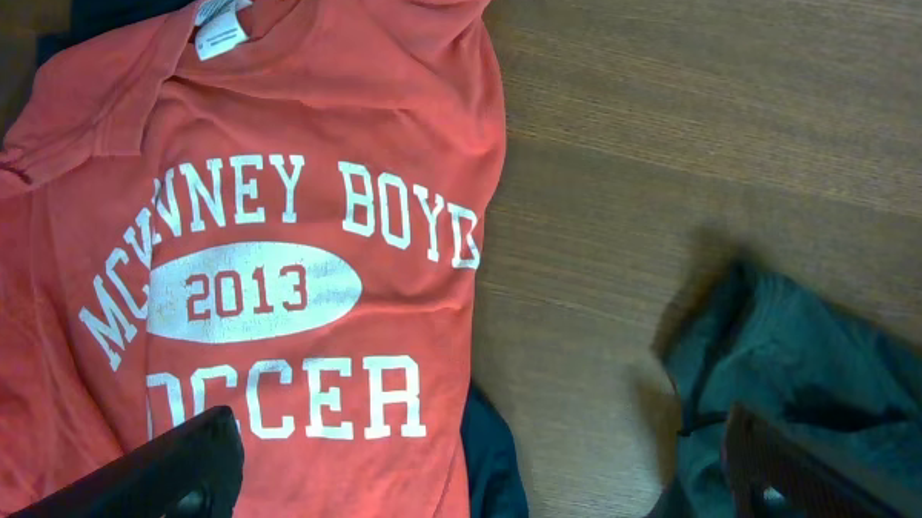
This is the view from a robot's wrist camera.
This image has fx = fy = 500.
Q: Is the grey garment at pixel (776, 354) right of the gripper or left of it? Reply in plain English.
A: Looks like right.
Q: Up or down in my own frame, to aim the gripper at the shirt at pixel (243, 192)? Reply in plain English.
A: For pointing at the shirt at pixel (243, 192), the required vertical shift in gripper coordinates is down.
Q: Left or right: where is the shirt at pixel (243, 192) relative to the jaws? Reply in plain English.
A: Left, judging by the image.
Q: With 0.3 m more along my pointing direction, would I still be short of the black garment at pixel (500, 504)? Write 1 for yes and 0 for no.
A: 0
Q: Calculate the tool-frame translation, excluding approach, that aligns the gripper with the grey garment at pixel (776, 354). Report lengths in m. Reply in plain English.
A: To center the grey garment at pixel (776, 354) on the tool axis, the gripper moves 0.184 m right and 0.122 m down.
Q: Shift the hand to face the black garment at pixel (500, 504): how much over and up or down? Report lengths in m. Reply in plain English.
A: 0.010 m right and 0.205 m down should do it.
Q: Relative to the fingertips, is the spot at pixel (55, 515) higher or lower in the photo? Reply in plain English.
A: In the photo, the spot at pixel (55, 515) appears lower than the fingertips.
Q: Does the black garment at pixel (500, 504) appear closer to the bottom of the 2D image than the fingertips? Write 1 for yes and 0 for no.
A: 1.
